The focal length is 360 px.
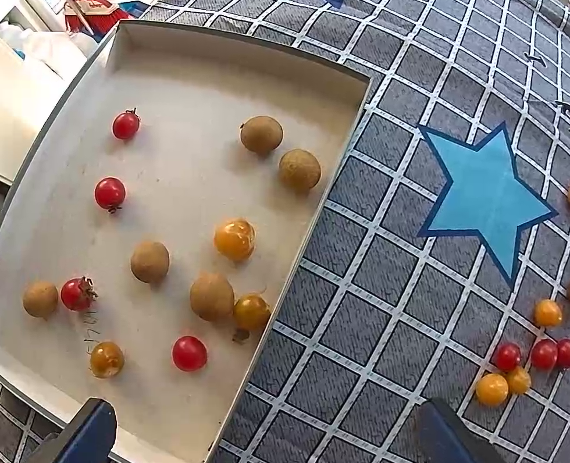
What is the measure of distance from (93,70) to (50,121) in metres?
0.057

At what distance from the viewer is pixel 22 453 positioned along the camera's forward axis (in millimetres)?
190

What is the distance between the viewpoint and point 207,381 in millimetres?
209

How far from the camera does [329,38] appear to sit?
274mm

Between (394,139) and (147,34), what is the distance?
0.708 feet

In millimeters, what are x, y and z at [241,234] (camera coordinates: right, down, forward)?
(-25, 2, 209)

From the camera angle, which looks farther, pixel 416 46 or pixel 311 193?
pixel 416 46

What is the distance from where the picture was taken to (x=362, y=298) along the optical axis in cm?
22.5

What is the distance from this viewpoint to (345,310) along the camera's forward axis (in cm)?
22.2

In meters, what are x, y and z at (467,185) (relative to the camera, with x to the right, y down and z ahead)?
(0.137, -0.040, 0.245)

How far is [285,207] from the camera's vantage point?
0.777 ft

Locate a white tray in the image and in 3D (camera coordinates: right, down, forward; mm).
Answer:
[169, 455], at (-77, 147, 196)

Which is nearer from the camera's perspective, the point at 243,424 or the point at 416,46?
the point at 243,424

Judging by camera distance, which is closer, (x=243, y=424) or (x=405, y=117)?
(x=243, y=424)

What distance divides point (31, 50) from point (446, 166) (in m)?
1.063

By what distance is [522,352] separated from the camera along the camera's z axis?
0.705ft

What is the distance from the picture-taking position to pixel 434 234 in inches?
9.29

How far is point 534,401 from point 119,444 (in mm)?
307
